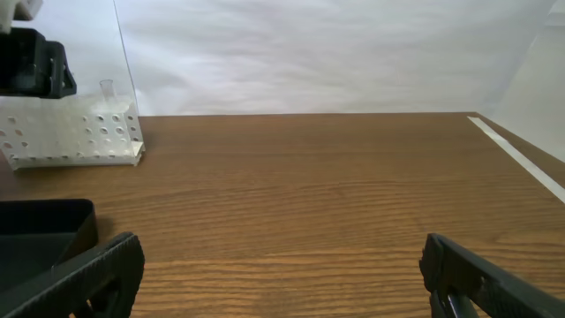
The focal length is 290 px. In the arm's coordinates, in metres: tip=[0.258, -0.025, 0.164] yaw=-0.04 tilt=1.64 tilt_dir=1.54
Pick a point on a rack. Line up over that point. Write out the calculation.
Rack: pixel (75, 132)
Spot straight below the gripper: below the image
Gap right in the image ~ -0.309 m
Gap up in the image ~ 0.276 m
Image right, in the arm's axes = (cos(yaw), sin(yaw)) = (cos(-0.04), sin(-0.04)) = (0.999, -0.040)
Image up, in the arm's axes = (-sin(yaw), cos(yaw)) = (0.040, 0.999)
Move = gap right * image right + gap up * image up = -0.309 * (0.999, -0.040) + 0.276 * (0.040, 0.999) = (-0.298, 0.288) m
Goal = tip + move = (0.258, -0.025) + (-0.298, 0.288) = (-0.040, 0.263) m
Distance to move = sqrt((-0.298)**2 + 0.288**2) = 0.414 m
Lined up before the move (within 0.02 m)? 0.414 >= 0.02, so no
